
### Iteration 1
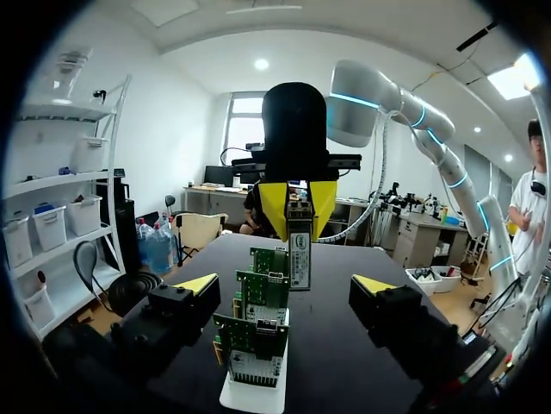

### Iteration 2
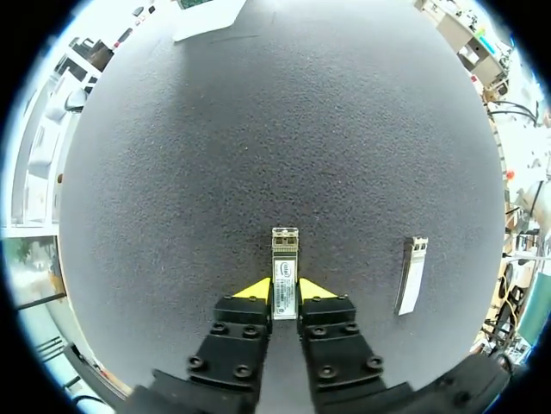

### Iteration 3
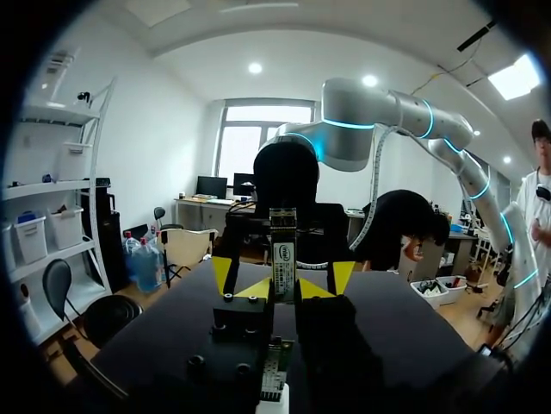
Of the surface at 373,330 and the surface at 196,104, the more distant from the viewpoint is the surface at 196,104.
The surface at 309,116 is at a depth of 9 ft.
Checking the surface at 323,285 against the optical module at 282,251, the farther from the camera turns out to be the surface at 323,285.

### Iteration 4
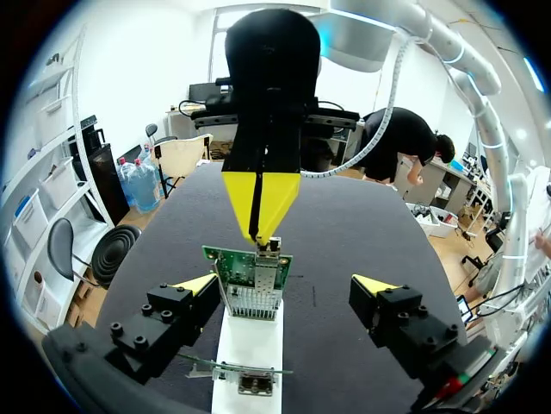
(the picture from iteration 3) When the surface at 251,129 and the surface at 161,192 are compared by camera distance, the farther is the surface at 251,129.
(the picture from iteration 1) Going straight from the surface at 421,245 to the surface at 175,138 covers 12 ft.
